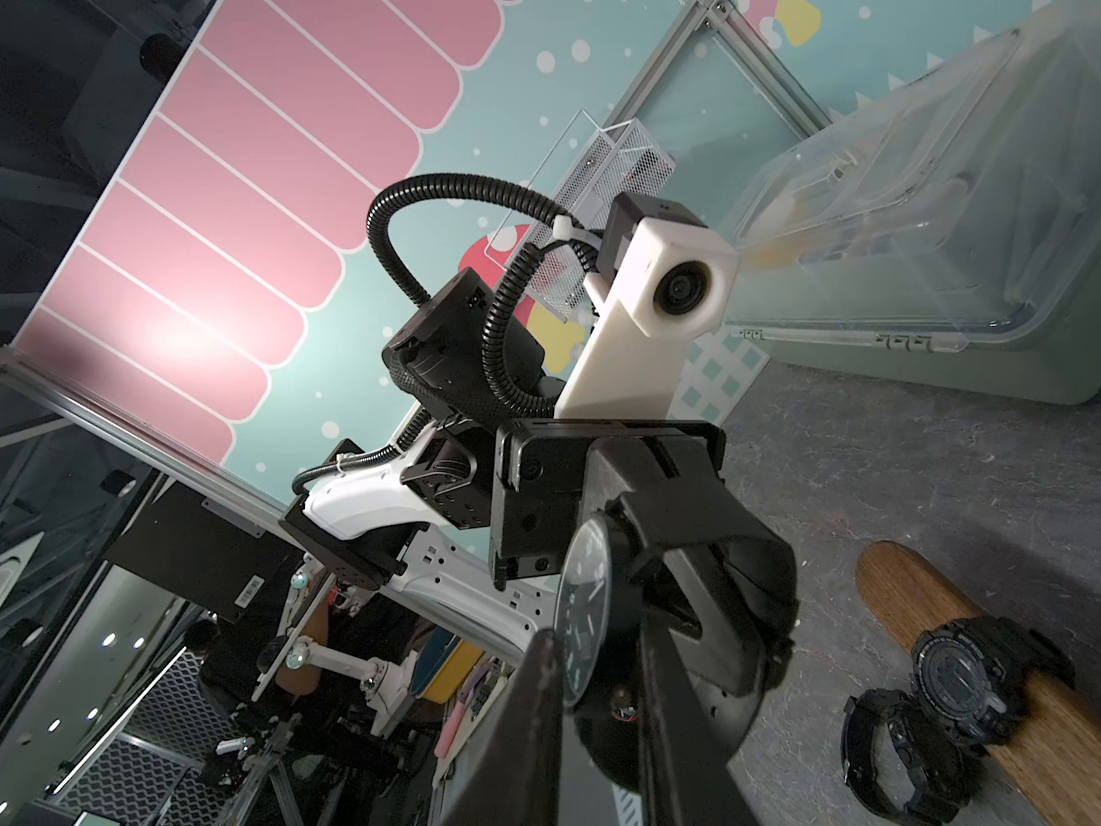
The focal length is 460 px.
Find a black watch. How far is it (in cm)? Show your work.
Position in the image: (976, 658)
Opposite edges: (929, 716), (1033, 630)
Size in the image = √((1033 - 929)² + (716 - 630)²) = 135 px
Physical size ≈ 7.2 cm
Depth = focal length · physical size / size in the image = 460 · 7.2 / 135 = 24.5 cm
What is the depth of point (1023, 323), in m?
0.320
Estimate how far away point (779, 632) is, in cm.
12.1
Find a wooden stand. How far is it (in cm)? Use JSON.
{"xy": [1077, 769], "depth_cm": 21.2}
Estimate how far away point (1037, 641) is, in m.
0.256
